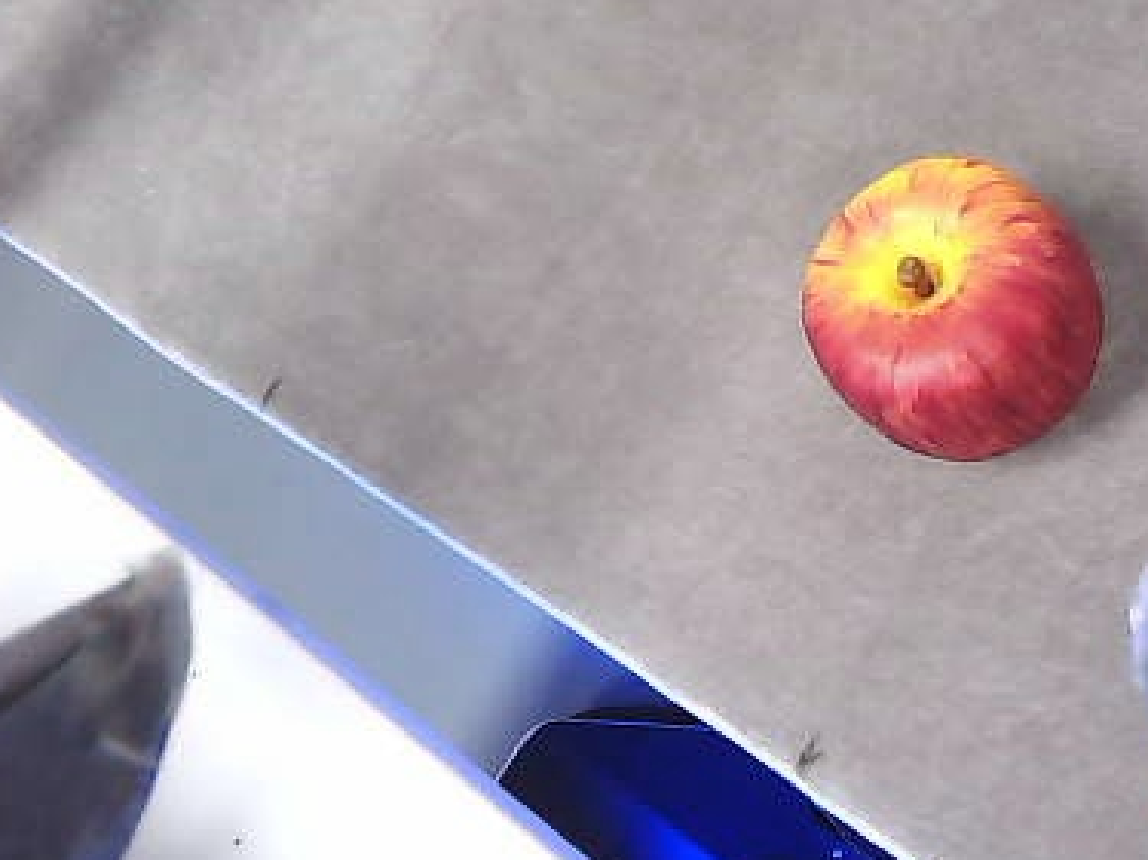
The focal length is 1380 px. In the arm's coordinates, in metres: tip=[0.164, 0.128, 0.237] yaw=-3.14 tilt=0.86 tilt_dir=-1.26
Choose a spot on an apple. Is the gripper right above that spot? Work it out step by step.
Apple: at (950, 307)
Spot straight below the gripper: (983, 833)
Gap right in the picture ≈ 0.010 m (measured in the arm's xy plane; from this camera angle, the point appears left of the landing spot)
Gap up in the picture ≈ 0.107 m
Picture right, in the arm's axes = (cos(yaw), sin(yaw)) = (cos(-3.14), sin(-3.14)) = (-1.000, -0.002)
Picture up, in the arm's axes = (-sin(yaw), cos(yaw)) = (0.002, -1.000)
Move = gap right × picture right + gap up × picture up = 0.010 × (-1.000, -0.002) + 0.107 × (0.002, -1.000) = (-0.010, -0.107) m
Goal = tip + move = (0.164, 0.128) + (-0.010, -0.107) = (0.154, 0.021) m
Distance to move = √((-0.010)² + (-0.107)²) = 0.107 m
Lined up (within 0.02 m)? 0.107 ≥ 0.02, so no
